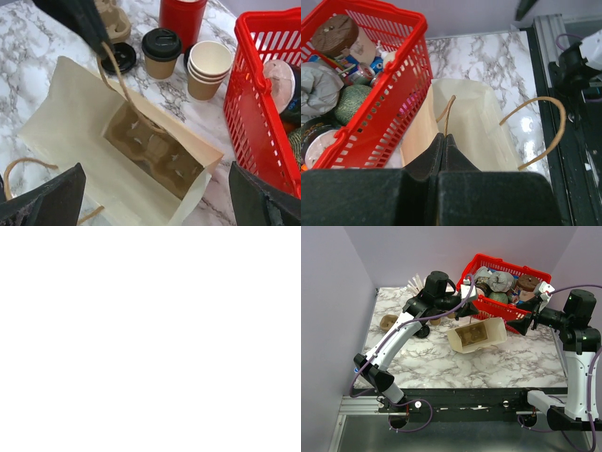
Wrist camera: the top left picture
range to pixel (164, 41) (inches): 24.0
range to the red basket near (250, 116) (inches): 18.4
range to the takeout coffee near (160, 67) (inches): 25.0
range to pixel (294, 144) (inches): 17.7
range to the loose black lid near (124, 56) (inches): 27.8
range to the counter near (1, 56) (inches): 27.9
